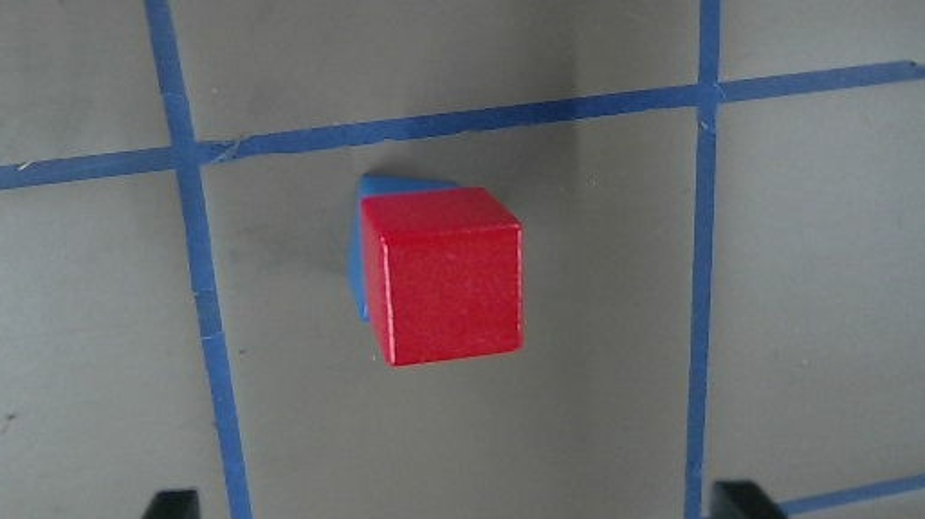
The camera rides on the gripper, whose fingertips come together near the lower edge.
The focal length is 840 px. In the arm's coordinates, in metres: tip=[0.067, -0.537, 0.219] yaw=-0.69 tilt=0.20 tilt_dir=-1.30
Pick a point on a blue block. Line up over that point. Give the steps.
Blue block: at (374, 184)
Where the gripper would land: (334, 224)
Error right in the image ≈ 0.017 m
Error up in the image ≈ 0.018 m
Image right, in the arm's axes = (cos(yaw), sin(yaw)) = (cos(-0.69), sin(-0.69)) = (0.771, -0.637)
Image up, in the arm's axes = (-sin(yaw), cos(yaw)) = (0.637, 0.771)
Move = error right · image right + error up · image up = 0.017 · (0.771, -0.637) + 0.018 · (0.637, 0.771) = (0.025, 0.003) m
Goal = tip + move = (0.067, -0.537) + (0.025, 0.003) = (0.092, -0.534) m
Length of the move = √(0.025² + 0.003²) = 0.025 m
Lined up before the move (within 0.02 m)? 0.025 ≥ 0.02, so no
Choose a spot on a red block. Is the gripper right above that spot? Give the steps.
Red block: at (442, 247)
Where the gripper would land: (334, 224)
Error right in the image ≈ 0.028 m
Error up in the image ≈ 0.014 m, after correcting for the viewing angle (in raw pixels, the point is below the landing spot)
Image right, in the arm's axes = (cos(yaw), sin(yaw)) = (cos(-0.69), sin(-0.69)) = (0.771, -0.637)
Image up, in the arm's axes = (-sin(yaw), cos(yaw)) = (0.637, 0.771)
Move = error right · image right + error up · image up = 0.028 · (0.771, -0.637) + 0.014 · (0.637, 0.771) = (0.031, -0.007) m
Goal = tip + move = (0.067, -0.537) + (0.031, -0.007) = (0.098, -0.544) m
Length of the move = √(0.031² + (-0.007)²) = 0.032 m
Lined up (within 0.02 m)? 0.032 ≥ 0.02, so no
